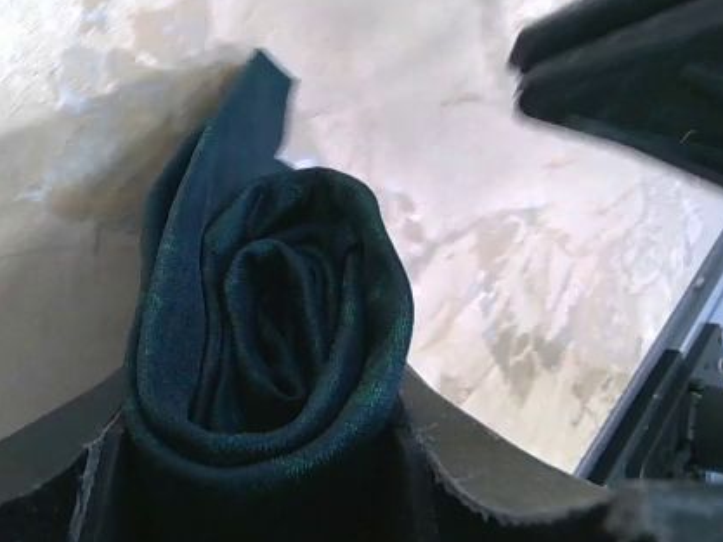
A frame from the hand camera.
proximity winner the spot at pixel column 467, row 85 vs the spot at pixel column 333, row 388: the spot at pixel column 333, row 388
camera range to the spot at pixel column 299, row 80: 23.1 centimetres
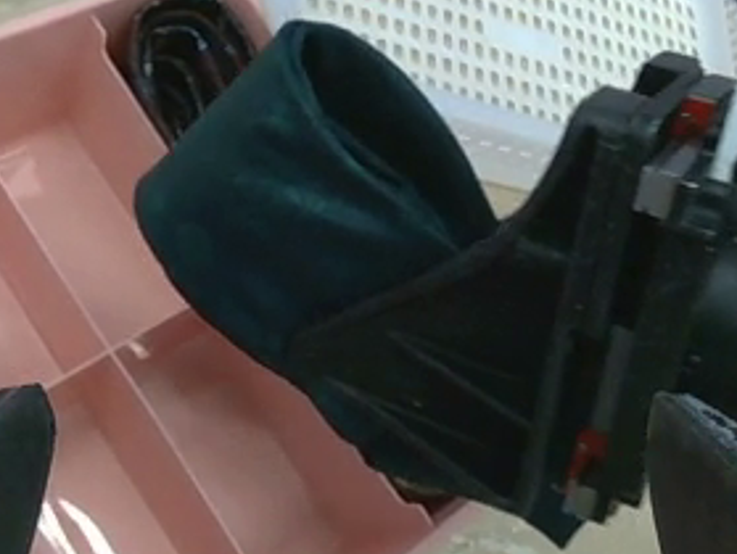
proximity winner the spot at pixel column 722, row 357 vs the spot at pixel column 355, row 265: the spot at pixel column 722, row 357
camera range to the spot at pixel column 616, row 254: 20.9 centimetres
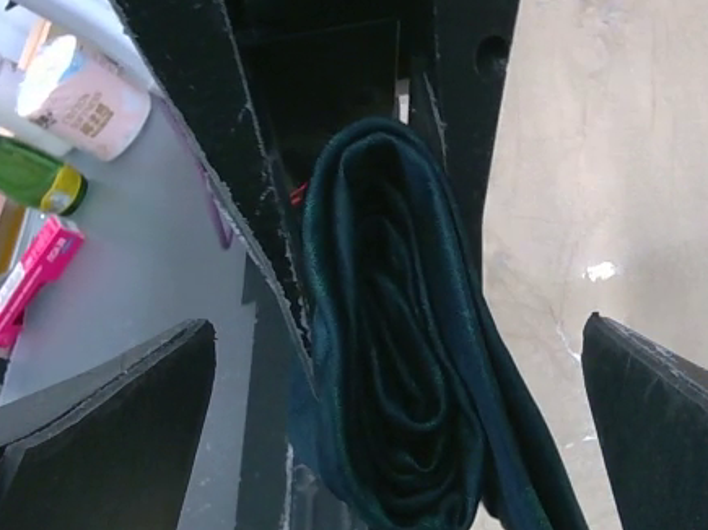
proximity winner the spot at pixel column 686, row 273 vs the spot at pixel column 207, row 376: the spot at pixel column 207, row 376
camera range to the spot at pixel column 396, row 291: 15.3 centimetres
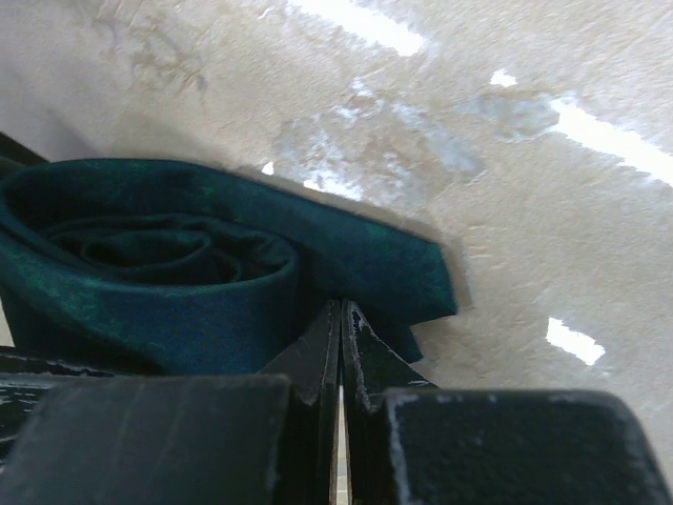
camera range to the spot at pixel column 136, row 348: 11.7 centimetres
